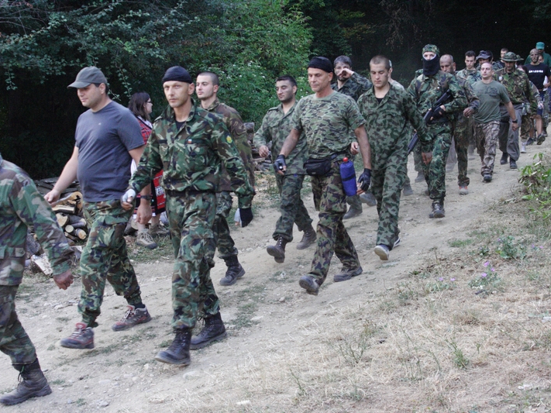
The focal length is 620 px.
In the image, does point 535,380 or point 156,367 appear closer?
point 535,380

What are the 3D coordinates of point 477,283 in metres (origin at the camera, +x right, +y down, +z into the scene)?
(1.71, 0.65, 5.21)

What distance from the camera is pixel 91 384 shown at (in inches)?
191

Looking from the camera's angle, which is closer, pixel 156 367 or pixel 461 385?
pixel 461 385

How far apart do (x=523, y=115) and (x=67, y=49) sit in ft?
29.7

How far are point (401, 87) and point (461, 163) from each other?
3245 millimetres

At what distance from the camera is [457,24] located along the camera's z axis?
95.8 feet

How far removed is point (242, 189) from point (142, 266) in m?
3.45

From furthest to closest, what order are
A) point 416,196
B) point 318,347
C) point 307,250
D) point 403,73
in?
point 403,73 → point 416,196 → point 307,250 → point 318,347

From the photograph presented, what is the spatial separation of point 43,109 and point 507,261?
33.8ft

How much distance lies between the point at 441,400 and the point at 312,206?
283 inches

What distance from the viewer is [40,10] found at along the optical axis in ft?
33.3

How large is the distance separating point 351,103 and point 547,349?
3.12 metres

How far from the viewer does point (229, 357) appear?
4987 mm

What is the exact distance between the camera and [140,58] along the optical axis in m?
11.0

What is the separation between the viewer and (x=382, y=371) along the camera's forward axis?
3.95 m

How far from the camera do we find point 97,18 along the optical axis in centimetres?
1066

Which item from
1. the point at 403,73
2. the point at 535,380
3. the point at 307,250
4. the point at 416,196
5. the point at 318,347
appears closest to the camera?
the point at 535,380

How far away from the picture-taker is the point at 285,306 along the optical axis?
20.3 feet

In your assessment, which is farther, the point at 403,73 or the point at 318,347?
the point at 403,73

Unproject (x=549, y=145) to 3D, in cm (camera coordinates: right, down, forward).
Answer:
(632, -141, 1427)

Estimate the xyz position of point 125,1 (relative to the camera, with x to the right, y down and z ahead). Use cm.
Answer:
(-271, -371, 1121)

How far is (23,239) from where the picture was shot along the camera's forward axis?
14.2 feet
